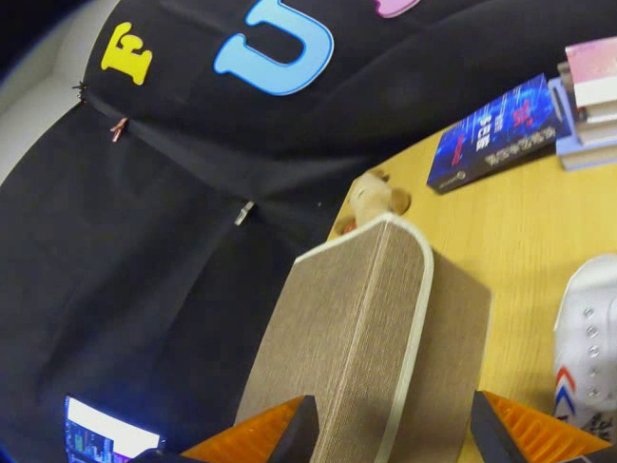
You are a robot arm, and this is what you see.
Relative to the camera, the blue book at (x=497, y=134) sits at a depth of 0.383 m.
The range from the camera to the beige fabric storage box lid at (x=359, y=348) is 0.199 m.
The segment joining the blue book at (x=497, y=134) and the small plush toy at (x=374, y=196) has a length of 0.294 m.
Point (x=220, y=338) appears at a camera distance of 1.008 m.
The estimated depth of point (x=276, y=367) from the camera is 0.292 m.
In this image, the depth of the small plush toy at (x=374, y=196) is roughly 0.628 m.
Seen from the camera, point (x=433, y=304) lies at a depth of 0.249 m.
